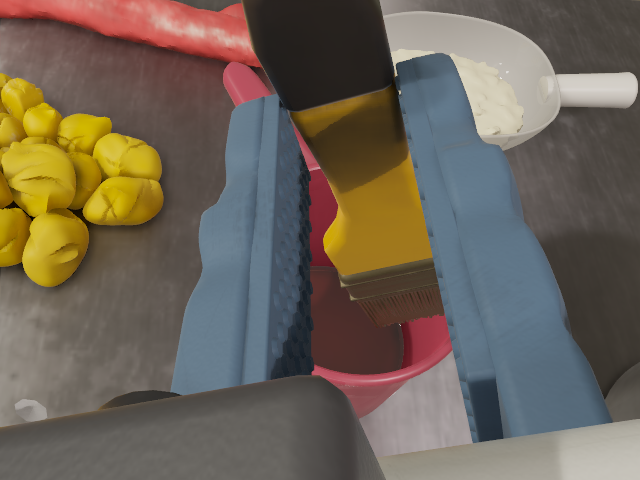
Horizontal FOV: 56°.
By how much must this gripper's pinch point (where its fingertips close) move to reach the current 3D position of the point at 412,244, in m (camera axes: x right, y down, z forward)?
(0.034, 0.025, 0.056)

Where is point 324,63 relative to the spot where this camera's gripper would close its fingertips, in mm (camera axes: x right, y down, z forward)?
(6, -8, -23)

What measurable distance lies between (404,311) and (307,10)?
17.4 centimetres

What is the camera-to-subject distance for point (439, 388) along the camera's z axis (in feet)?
1.38

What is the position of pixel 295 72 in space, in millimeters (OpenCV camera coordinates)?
(-5, -31, 113)

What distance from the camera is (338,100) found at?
0.12 metres

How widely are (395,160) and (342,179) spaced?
0.046ft

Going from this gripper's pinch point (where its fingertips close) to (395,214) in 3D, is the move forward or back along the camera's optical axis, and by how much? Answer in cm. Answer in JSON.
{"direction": "forward", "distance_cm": 3.6}

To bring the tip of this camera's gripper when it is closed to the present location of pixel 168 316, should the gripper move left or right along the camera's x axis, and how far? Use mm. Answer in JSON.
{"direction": "left", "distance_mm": 99}

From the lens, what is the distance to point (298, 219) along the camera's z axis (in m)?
0.12

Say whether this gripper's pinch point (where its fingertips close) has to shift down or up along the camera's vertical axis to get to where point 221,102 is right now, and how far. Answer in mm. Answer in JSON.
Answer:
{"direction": "up", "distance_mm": 94}

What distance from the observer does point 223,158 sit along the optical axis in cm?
49.2

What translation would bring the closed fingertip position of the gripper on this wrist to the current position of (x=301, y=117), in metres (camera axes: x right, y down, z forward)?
(0.001, -0.002, -0.008)

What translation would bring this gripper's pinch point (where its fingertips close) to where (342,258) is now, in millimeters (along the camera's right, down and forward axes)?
(12, 30, 59)

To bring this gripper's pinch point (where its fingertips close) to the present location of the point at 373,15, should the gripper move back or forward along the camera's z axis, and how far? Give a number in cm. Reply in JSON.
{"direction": "back", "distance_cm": 3.1}

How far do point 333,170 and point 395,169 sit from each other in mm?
15

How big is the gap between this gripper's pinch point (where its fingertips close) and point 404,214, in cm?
4.9

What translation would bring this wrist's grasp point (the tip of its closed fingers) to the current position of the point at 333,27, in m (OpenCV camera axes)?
(0.007, -0.012, -0.031)

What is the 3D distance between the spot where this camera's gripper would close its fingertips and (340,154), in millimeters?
11

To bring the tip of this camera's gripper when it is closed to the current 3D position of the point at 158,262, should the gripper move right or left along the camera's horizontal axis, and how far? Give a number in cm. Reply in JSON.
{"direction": "left", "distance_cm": 11.2}
